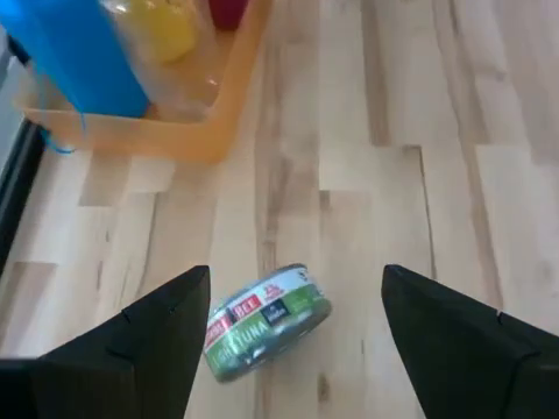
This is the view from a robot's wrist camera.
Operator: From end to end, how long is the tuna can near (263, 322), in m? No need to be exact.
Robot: I'd put the tuna can near (263, 322) at 0.08 m.
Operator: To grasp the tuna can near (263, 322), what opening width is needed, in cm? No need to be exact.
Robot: About 4 cm across.
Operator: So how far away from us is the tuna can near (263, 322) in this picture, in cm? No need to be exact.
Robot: It's 20 cm away.
